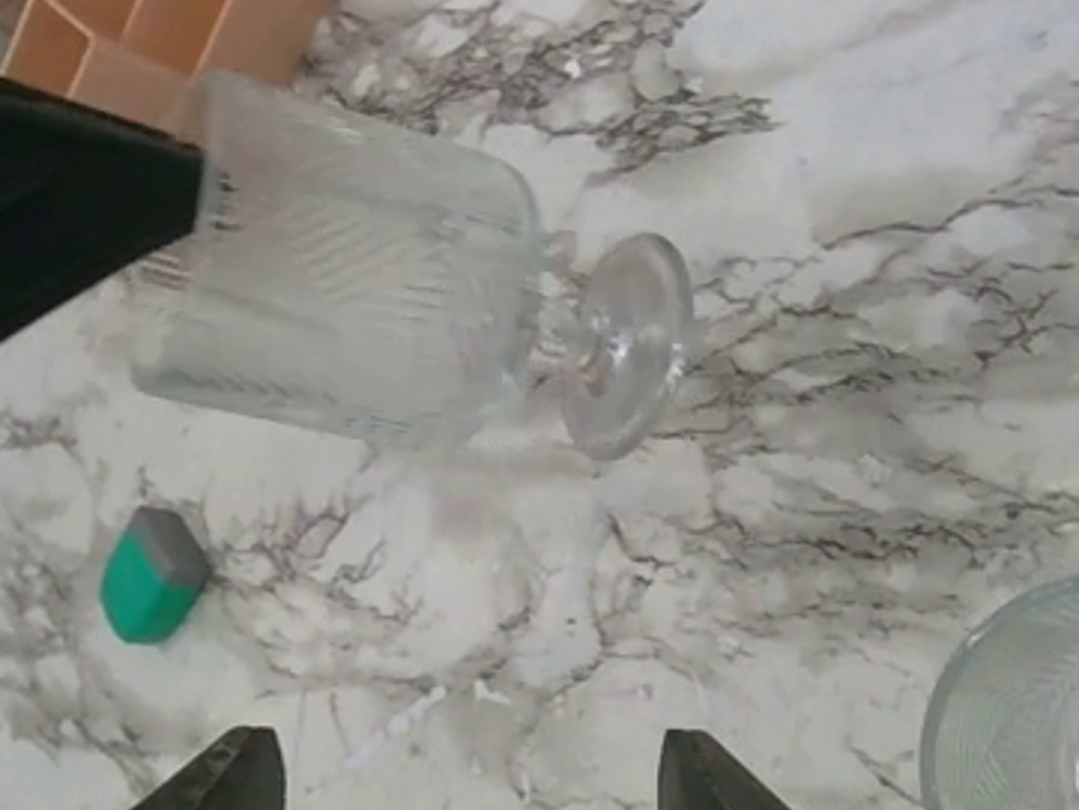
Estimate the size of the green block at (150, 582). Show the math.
Actual size ≈ 5.8 cm
Opposite edges: (120, 637), (184, 522)
Size in the image = √((184 − 120)² + (637 − 522)²) = 132 px
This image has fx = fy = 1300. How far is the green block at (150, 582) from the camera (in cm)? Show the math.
Distance from the camera = focal length × actual size ÷ size in the image = 1300 × 5.8 ÷ 132 = 57.1 cm
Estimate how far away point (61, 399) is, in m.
0.663
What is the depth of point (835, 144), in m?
0.390
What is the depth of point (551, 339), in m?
0.454
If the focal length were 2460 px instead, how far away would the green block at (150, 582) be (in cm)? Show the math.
Distance from the camera = focal length × actual size ÷ size in the image = 2460 × 5.8 ÷ 132 = 108.1 cm
